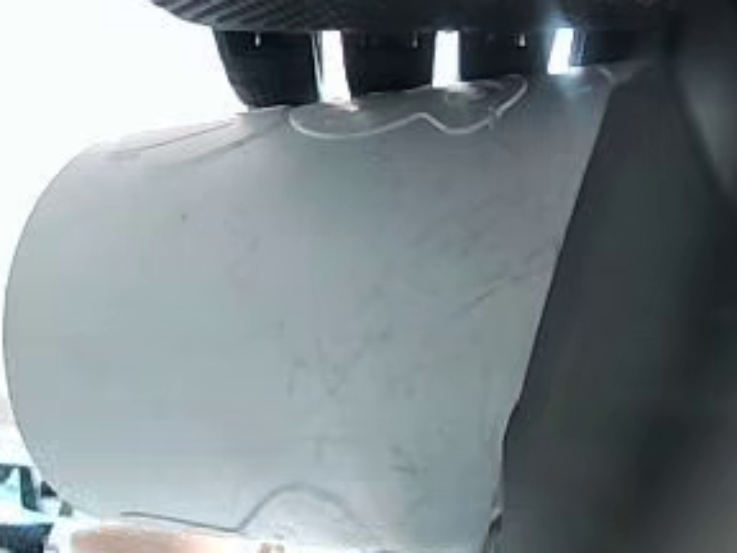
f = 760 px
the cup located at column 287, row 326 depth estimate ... 8.8 centimetres
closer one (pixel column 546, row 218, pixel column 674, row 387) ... Pixel column 674, row 387
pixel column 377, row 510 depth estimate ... 8.5 centimetres
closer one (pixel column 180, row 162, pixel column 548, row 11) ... Pixel column 548, row 11
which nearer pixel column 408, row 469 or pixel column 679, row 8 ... Pixel column 679, row 8
